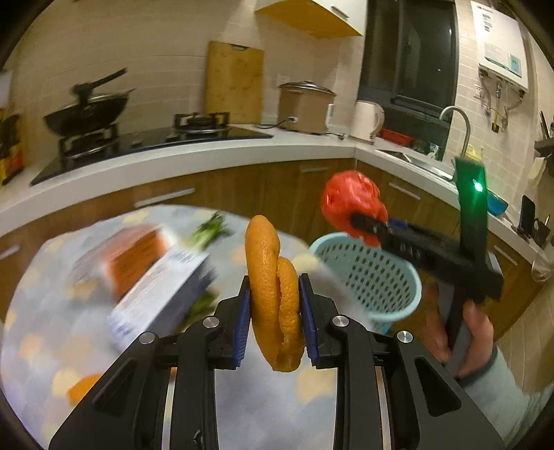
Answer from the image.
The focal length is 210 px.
Input: how far away is pixel (330, 83) from the camera in this shot
Report lengths in cm. Just the number.
Output: 108.9
Input: quick check: pixel (293, 212) or pixel (309, 308) closer to cam?
Output: pixel (309, 308)
Input: Please tell me the depth of pixel (302, 204) as seen from the camera. Report lengths in cm. Just the number.
Output: 78.8
Input: the camera and pixel (126, 273) more than 33 centimetres apart? True or false?
Output: false
Input: What is the distance between the camera and pixel (151, 120) in cm? Just the number.
Output: 73.7
